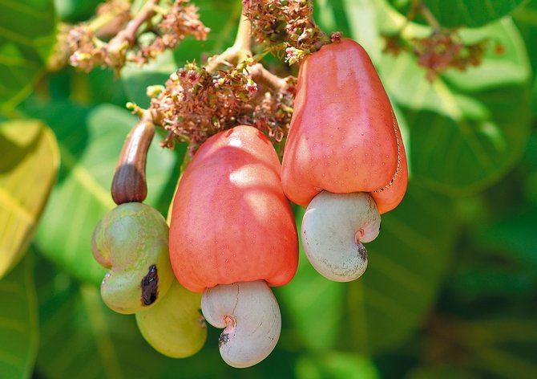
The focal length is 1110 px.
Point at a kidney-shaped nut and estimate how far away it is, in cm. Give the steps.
Location: (133, 257)
Edge pixels: (131, 202), (135, 312)
Apparent size = sqrt((135 - 131)^2 + (312 - 202)^2) = 110 px
True size ≈ 4.1 cm
Depth = focal length * true size / apparent size = 1110 * 4.1 / 110 = 41.4 cm
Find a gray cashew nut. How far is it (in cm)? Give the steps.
Location: (340, 234)
Edge pixels: (331, 279), (348, 193)
Apparent size = sqrt((348 - 331)^2 + (279 - 193)^2) = 88 px
True size ≈ 3.1 cm
Depth = focal length * true size / apparent size = 1110 * 3.1 / 88 = 39.1 cm
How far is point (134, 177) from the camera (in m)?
0.43
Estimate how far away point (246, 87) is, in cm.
42.1
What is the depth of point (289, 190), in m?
0.41
